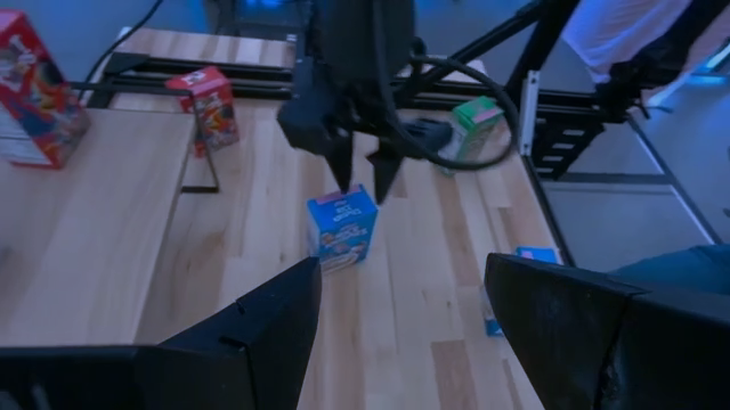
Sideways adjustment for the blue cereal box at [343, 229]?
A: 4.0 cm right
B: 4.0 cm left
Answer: B
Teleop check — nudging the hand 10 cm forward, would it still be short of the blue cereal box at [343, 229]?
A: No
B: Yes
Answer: B
